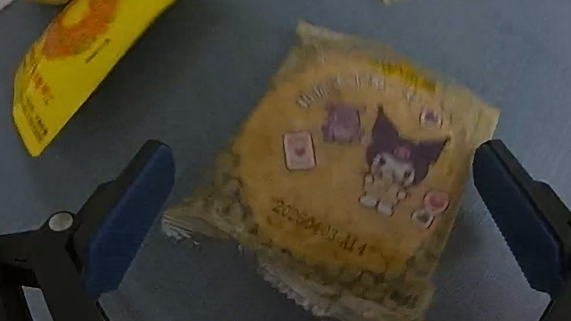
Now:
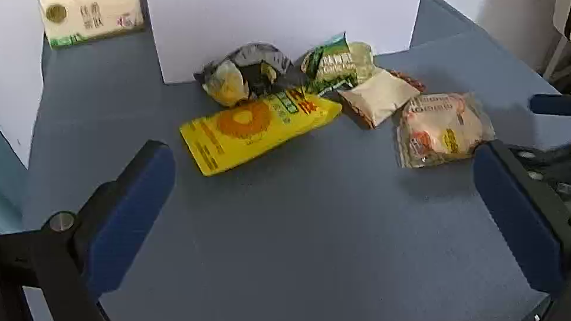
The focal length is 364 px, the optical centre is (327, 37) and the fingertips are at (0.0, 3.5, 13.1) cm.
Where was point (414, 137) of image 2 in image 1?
out of view
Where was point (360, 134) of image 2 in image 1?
out of view
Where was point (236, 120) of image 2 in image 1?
[66, 24]
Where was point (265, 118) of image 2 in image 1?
[110, 0]
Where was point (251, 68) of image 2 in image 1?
out of view
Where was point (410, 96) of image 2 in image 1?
out of view
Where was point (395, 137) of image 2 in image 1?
out of view
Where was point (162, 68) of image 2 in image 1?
out of view
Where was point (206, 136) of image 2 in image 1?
[30, 79]
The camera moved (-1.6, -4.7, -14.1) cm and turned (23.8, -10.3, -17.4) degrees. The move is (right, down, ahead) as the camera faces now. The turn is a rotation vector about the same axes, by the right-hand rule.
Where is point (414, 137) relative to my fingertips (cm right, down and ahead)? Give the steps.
Match in image 1: out of view, so can't triangulate
Depth by eye ~ 30.1 cm
Right of the camera ~ 7.6 cm
Down from the camera ~ 8.7 cm
From the fingertips = (right, down, depth) - fingertips = (7.6, 8.7, 30.1) - (0.0, 3.5, 13.1) = (7.6, 5.2, 17.0) cm
Between the fingers? no
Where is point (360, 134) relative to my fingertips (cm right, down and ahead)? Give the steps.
Match in image 1: out of view, so can't triangulate
Depth by eye ~ 31.9 cm
Right of the camera ~ 2.9 cm
Down from the camera ~ 8.7 cm
From the fingertips = (right, down, depth) - fingertips = (2.9, 8.7, 31.9) - (0.0, 3.5, 13.1) = (2.9, 5.2, 18.8) cm
Between the fingers? no
